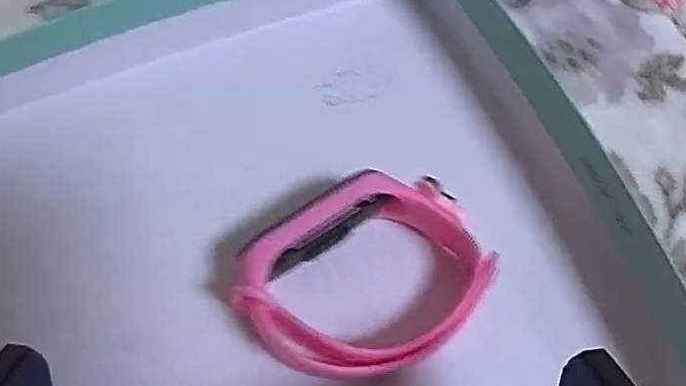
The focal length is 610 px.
Q: What's the depth to the pink wristband near (374, 194)? Round it.
A: 6 inches
Q: teleop here, will the pink wristband near (374, 194) fit between the pads at 0.99 inches open? Return a boolean.
A: false
